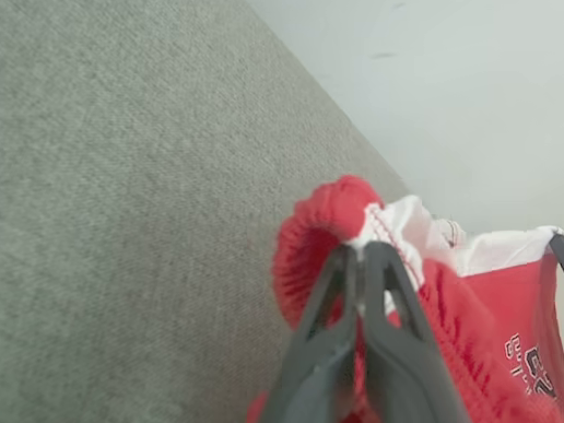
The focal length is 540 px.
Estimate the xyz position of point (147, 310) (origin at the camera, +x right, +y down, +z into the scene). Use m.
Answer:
(-0.034, 0.025, 0.138)

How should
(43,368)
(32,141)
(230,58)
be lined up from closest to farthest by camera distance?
(43,368) → (32,141) → (230,58)

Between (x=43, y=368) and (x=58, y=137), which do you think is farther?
(x=58, y=137)

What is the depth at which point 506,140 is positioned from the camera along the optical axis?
1.637 feet

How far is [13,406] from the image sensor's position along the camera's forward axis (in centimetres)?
10.3

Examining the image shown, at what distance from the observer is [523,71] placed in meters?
0.45

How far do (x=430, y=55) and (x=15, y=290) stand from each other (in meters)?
0.41

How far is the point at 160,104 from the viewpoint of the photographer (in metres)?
0.18

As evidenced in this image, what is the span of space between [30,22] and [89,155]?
0.04m

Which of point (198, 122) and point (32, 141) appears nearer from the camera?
point (32, 141)

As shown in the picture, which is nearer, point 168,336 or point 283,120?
point 168,336

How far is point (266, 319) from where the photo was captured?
17.7cm

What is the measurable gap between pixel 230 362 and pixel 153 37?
0.386 feet

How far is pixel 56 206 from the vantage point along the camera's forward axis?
12.9 centimetres

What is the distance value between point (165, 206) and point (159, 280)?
0.99 inches

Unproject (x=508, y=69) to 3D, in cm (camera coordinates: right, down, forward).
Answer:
(19.8, -12.5, 44.8)

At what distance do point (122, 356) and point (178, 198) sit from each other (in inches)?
2.21

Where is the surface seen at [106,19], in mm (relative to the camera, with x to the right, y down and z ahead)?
(-55, -61, 178)

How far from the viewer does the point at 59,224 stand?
0.421 ft

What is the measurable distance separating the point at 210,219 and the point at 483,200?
1.477 feet

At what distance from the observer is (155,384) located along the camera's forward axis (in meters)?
0.13

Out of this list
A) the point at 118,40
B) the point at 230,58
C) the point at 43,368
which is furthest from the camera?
the point at 230,58

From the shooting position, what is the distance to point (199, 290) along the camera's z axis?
6.14 inches
